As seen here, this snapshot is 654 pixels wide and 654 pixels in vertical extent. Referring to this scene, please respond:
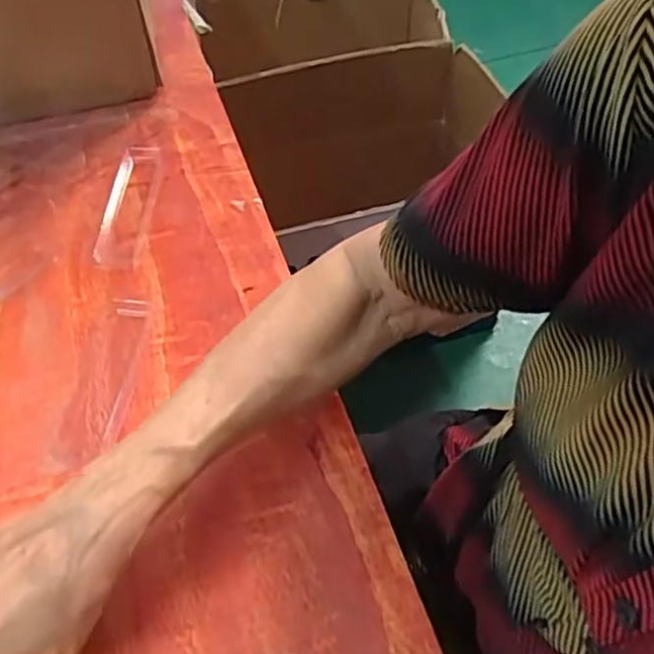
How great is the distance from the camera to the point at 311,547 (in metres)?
0.395

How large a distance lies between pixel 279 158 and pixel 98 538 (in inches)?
36.99

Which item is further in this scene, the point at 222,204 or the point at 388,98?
the point at 388,98

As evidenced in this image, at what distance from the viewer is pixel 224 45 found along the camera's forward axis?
155.0 centimetres

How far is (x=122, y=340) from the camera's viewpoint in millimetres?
477

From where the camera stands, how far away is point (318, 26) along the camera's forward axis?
5.292ft

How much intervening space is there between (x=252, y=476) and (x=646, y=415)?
0.234 metres

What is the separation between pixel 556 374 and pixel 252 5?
1466mm

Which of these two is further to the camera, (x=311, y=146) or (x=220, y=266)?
(x=311, y=146)

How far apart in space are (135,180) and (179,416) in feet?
0.976

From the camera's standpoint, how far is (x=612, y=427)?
28.4 centimetres

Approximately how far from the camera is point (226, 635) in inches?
14.65

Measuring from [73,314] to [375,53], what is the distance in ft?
2.718

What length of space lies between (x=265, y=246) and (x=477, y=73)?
0.864m

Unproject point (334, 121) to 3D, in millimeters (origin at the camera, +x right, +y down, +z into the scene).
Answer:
(14, -361, 1155)

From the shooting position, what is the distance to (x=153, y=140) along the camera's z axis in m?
0.592

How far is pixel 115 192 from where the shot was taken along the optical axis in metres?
0.559

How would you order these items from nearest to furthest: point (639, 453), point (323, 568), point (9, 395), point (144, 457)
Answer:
point (639, 453) → point (144, 457) → point (323, 568) → point (9, 395)

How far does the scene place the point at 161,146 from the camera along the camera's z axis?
58.8 cm

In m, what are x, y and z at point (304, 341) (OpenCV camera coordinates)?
(-0.013, 0.008, 0.367)

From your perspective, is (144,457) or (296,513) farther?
(296,513)

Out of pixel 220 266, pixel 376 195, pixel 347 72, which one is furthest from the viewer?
pixel 376 195

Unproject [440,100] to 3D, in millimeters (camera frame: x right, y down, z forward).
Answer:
(214, -427, 1243)
